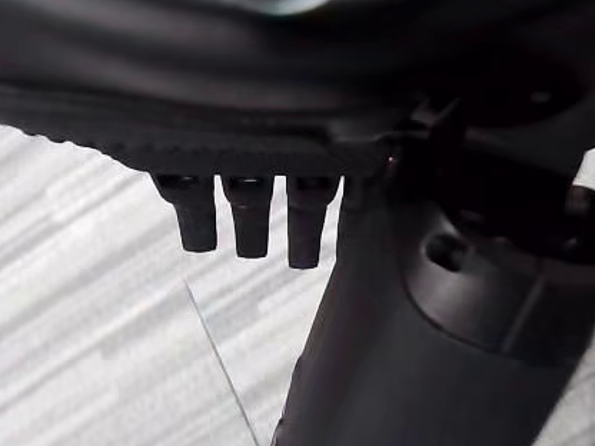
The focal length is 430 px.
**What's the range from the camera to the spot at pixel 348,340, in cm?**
8.6

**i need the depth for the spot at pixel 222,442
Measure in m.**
0.614

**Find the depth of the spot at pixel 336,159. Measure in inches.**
2.8

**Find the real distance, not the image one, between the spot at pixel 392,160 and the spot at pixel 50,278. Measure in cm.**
90.5

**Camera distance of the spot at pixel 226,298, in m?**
0.702

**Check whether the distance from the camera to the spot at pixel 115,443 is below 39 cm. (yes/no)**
no

